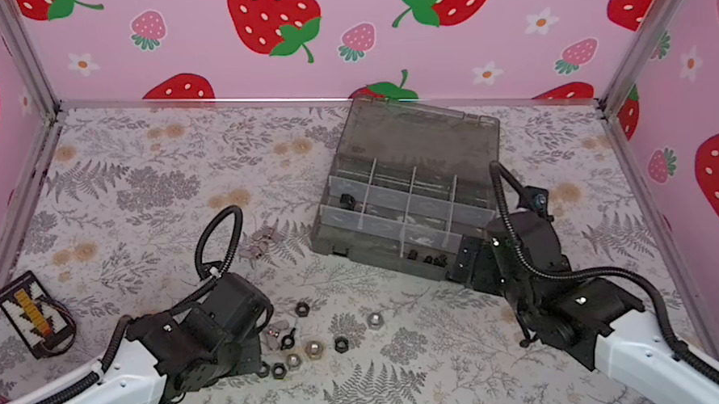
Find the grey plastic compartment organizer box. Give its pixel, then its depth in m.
(416, 168), 1.149 m
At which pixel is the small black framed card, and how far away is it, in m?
(31, 310), 0.926 m
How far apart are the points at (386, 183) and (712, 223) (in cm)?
52.9
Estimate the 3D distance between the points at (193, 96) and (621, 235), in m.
0.871
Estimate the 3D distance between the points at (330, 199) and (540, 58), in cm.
52.2
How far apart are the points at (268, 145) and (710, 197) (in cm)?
76.8
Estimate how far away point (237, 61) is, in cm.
118.1
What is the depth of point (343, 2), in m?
1.094
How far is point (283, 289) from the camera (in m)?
0.970
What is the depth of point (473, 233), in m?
0.777
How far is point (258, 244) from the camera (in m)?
1.018
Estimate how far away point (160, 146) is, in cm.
116.5
